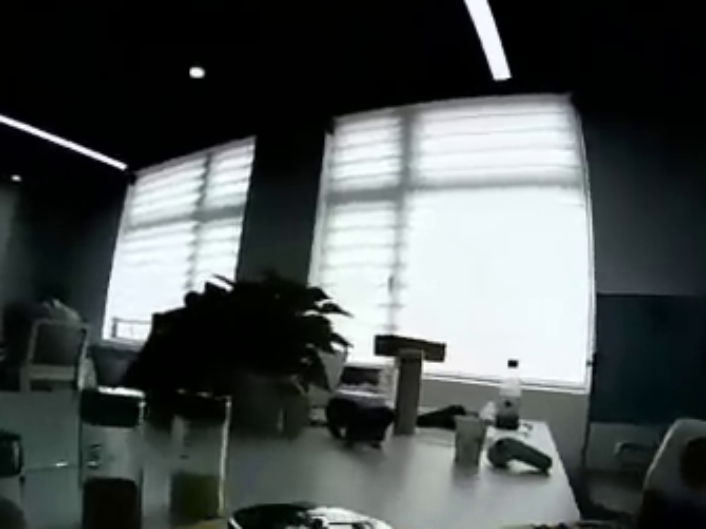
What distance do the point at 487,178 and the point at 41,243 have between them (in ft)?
15.463

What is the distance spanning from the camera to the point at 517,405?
41.91 inches

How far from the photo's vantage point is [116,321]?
371.7cm

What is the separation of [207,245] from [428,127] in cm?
189.1

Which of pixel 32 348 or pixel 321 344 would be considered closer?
pixel 321 344

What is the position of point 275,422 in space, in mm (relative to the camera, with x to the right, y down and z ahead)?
(-165, 334, 892)

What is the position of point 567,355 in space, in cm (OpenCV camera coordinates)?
(111.8, 41.9, 207.0)

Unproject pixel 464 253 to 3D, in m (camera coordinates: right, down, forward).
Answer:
(0.633, -0.073, 2.477)

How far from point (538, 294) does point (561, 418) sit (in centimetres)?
65.8

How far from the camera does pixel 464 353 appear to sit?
232.4 cm

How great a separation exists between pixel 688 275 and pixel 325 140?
2.439 metres

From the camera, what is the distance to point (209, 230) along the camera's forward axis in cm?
341.7

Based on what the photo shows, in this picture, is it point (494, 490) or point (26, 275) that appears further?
point (26, 275)

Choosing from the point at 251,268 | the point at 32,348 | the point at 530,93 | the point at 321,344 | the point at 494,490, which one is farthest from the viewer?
the point at 251,268

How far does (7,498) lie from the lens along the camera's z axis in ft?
0.595

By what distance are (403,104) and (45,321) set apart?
8.541ft

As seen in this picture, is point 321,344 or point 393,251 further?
point 393,251

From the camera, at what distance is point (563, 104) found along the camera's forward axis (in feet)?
7.932

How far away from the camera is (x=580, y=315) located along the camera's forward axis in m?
2.096

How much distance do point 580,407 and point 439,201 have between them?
1409 millimetres

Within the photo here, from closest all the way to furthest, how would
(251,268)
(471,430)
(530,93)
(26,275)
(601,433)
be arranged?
(471,430) < (601,433) < (530,93) < (251,268) < (26,275)

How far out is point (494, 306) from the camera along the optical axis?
232.5 centimetres

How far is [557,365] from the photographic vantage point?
6.828 feet
